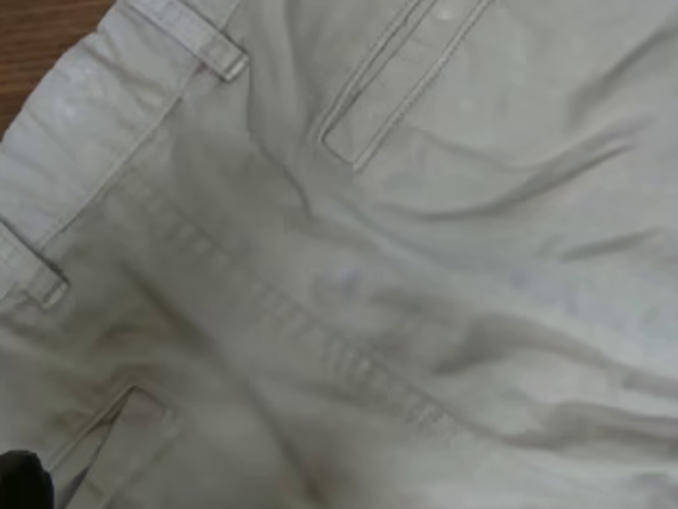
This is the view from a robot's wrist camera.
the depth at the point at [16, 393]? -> 11.6 inches
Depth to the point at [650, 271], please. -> 11.8 inches
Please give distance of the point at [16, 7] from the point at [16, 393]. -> 6.0 inches
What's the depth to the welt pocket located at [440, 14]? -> 11.2 inches
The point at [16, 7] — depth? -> 10.7 inches
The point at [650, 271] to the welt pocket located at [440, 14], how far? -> 5.6 inches
